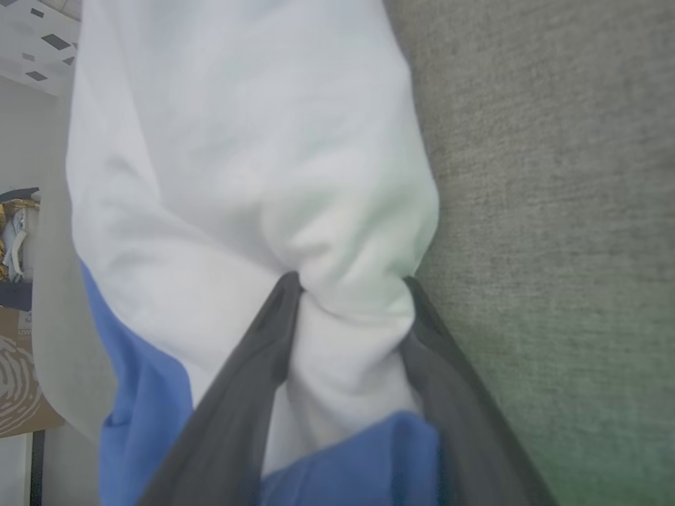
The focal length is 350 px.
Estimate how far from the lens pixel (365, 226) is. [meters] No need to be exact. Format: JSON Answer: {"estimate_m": 0.09}
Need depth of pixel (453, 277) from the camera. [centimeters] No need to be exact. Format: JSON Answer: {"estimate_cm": 9}
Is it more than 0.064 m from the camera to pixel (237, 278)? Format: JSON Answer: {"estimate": true}
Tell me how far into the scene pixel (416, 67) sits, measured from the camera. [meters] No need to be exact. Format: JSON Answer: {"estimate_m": 0.10}
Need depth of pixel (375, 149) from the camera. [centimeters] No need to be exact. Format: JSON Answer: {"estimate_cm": 9}
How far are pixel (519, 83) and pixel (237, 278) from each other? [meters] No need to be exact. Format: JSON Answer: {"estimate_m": 0.10}
